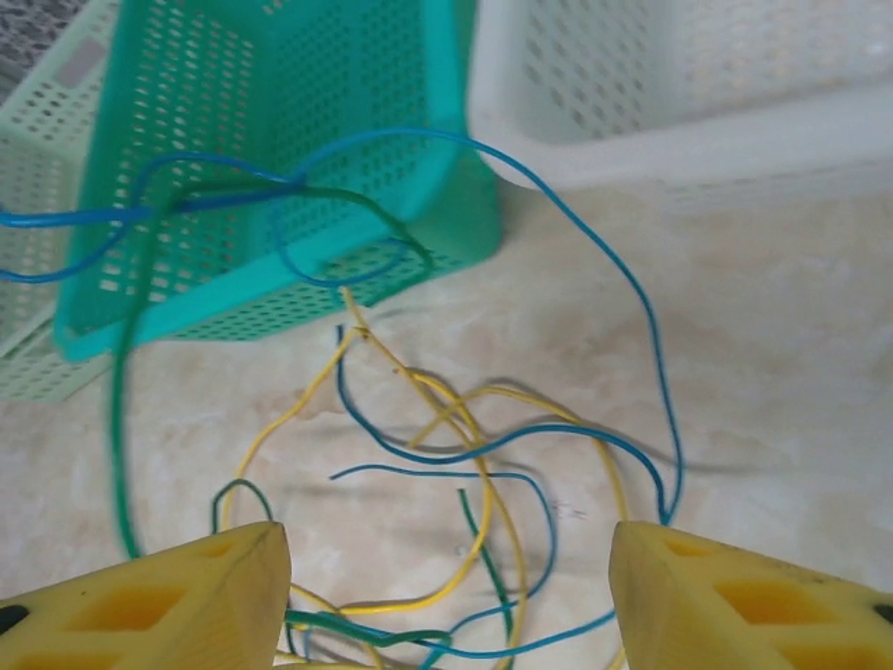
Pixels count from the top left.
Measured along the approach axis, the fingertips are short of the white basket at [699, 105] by 7.6in.
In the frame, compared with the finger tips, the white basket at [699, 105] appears higher.
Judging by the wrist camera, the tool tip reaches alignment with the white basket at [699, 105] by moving up.
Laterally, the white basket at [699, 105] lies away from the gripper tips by 4.4in to the right.
